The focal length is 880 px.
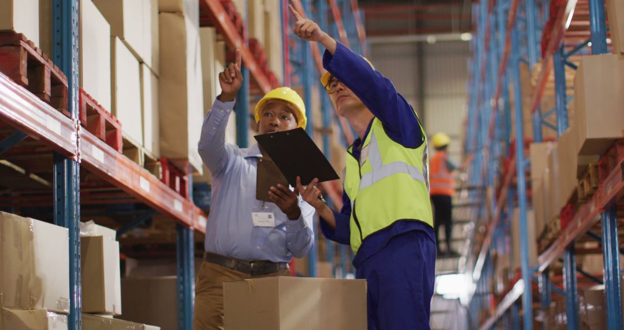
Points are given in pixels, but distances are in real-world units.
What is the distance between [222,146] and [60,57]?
112 cm

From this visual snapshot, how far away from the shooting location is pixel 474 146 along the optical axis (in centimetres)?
2589

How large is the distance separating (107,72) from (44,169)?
893 millimetres

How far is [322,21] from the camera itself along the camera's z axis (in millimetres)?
14961

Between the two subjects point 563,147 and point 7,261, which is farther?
point 563,147

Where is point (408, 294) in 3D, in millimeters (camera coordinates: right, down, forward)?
(388, 523, 3537)

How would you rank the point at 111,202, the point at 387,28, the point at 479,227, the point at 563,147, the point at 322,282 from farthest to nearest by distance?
the point at 387,28 → the point at 479,227 → the point at 563,147 → the point at 111,202 → the point at 322,282

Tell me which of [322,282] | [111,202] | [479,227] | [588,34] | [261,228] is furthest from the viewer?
[479,227]

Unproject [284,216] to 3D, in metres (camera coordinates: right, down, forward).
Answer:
(-0.16, 0.30, 5.20)

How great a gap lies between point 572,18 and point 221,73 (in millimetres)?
5910

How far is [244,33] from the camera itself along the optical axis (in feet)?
27.6

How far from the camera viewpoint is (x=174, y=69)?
20.4 ft

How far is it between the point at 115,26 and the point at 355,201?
7.32 ft

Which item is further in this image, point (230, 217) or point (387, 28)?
point (387, 28)

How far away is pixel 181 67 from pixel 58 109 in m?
1.97

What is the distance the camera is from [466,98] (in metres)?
29.1

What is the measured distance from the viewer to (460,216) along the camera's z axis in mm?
25312

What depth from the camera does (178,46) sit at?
20.6 ft

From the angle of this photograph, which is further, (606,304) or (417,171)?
(606,304)

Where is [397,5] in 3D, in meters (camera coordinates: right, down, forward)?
(2.71, -5.03, 27.70)

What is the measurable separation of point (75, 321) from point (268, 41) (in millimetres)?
6137

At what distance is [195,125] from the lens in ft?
20.9

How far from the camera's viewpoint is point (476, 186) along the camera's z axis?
20188mm
